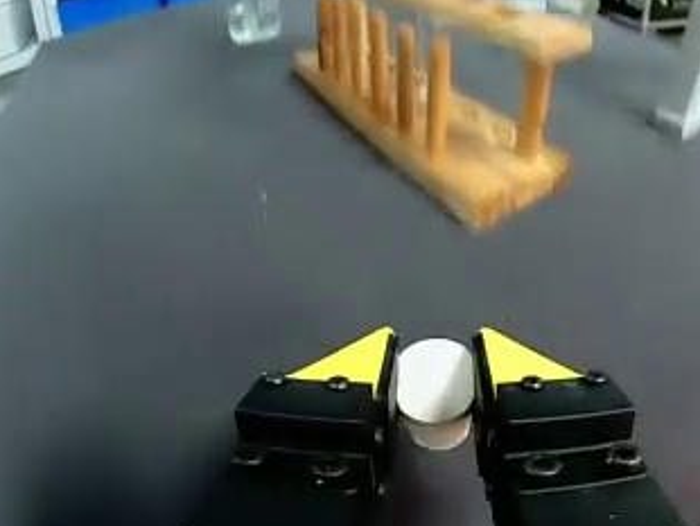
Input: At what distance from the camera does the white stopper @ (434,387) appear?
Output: 0.127 m
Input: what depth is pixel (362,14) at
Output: 0.261 m
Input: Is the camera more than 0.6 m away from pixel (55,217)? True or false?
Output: false
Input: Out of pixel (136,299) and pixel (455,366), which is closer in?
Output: pixel (455,366)
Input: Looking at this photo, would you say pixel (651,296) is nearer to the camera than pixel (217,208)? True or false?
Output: true
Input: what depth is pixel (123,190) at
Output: 0.264 m
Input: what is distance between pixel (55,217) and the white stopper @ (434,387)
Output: 0.239 m
